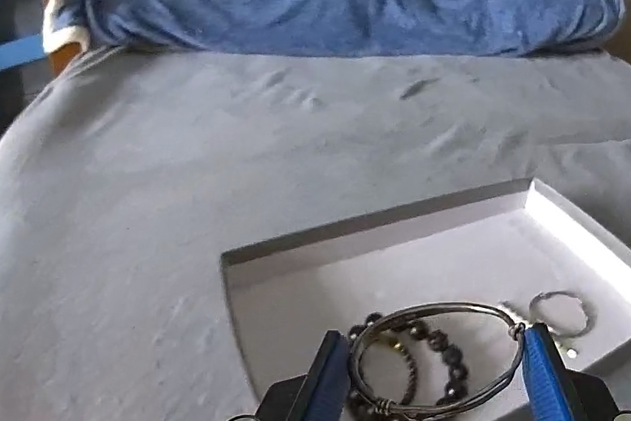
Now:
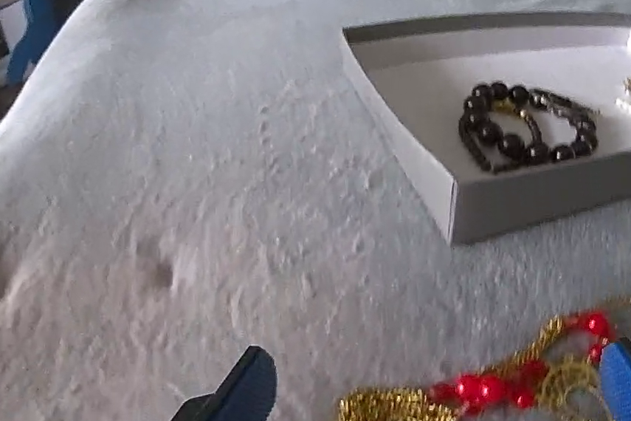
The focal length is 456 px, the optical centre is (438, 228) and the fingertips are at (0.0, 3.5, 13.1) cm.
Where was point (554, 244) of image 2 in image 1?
out of view
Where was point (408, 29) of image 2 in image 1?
[288, 244]
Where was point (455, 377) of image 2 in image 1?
out of view
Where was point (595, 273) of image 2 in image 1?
out of view
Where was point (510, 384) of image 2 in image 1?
out of view
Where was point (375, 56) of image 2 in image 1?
[258, 271]
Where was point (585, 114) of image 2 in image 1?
[458, 357]
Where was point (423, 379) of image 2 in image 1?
out of view
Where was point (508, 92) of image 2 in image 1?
[385, 324]
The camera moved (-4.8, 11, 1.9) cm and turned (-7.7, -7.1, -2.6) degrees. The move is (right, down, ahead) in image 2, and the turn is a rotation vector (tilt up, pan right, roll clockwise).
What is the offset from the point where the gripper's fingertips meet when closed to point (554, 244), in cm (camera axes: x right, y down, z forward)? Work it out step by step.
Same point in image 1: out of view, so can't triangulate
Estimated depth ≈ 20.7 cm
Right of the camera = (x - centre x) × depth / focal length = (554 - 438) × 20.7 / 456 = 5.3 cm
Down from the camera = (y - centre y) × depth / focal length = (244 - 228) × 20.7 / 456 = 0.7 cm
Offset = (right, down, depth) - fingertips = (5.3, 0.7, 20.7) - (0.0, 3.5, 13.1) = (5.3, -2.8, 7.6) cm
Between the fingers? no
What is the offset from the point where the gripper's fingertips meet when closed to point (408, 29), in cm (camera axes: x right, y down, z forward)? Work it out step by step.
Same point in image 1: (288, 244)
Lens distortion: too large to triangulate
Estimated depth ≈ 31.5 cm
Right of the camera ≈ -2.2 cm
Down from the camera ≈ -14.7 cm
Offset = (right, down, depth) - fingertips = (-2.2, -14.7, 31.5) - (0.0, 3.5, 13.1) = (-2.2, -18.2, 18.4) cm
Between the fingers? no
